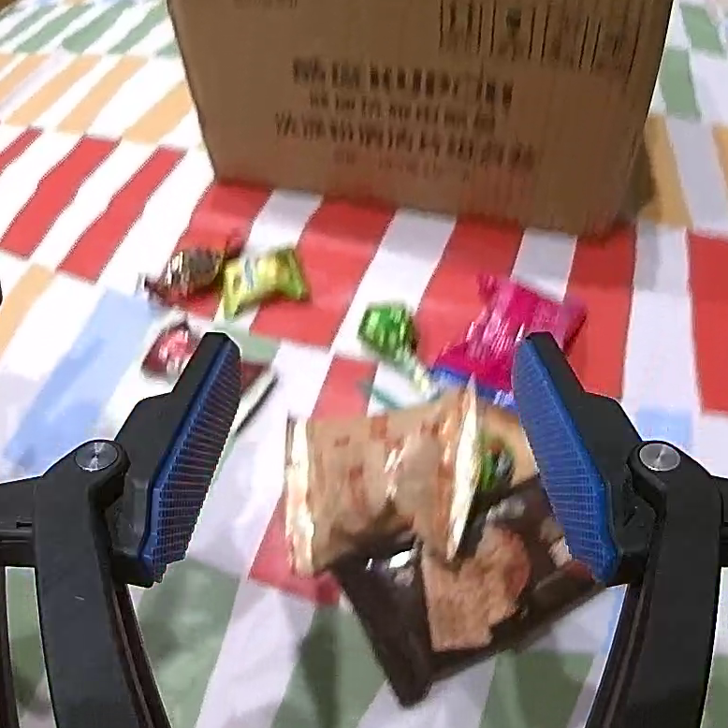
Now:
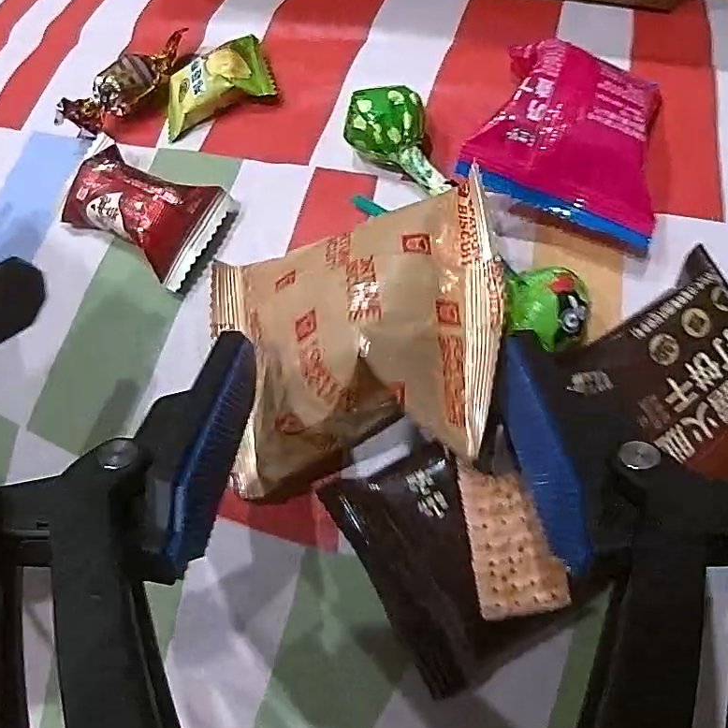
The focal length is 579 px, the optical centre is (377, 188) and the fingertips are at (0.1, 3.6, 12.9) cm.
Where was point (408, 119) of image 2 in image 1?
[404, 327]
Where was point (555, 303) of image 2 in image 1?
[490, 457]
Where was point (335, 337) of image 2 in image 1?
[375, 482]
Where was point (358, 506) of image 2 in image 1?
[358, 580]
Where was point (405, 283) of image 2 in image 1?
[421, 453]
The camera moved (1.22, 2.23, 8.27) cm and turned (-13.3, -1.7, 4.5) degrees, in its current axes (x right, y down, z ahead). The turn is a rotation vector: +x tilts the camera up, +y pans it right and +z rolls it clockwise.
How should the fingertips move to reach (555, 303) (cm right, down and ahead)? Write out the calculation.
Match in image 1: (490, 457)
Lens distortion: too large to triangulate
Depth by eye ≈ 12.9 cm
Right of the camera ≈ 4.2 cm
Down from the camera ≈ 2.7 cm
From the fingertips = (right, down, depth) - fingertips = (4.2, 2.7, 12.9) - (0.1, 3.6, 12.9) = (4.1, -0.9, 0.0) cm
Between the fingers? maybe
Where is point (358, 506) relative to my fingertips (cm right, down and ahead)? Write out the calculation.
Match in image 1: (358, 580)
Lens distortion: too large to triangulate
Depth by eye ≈ 12.1 cm
Right of the camera ≈ -0.4 cm
Down from the camera ≈ 7.5 cm
From the fingertips = (right, down, depth) - fingertips = (-0.4, 7.5, 12.1) - (0.1, 3.6, 12.9) = (-0.5, 3.9, -0.8) cm
Between the fingers? no
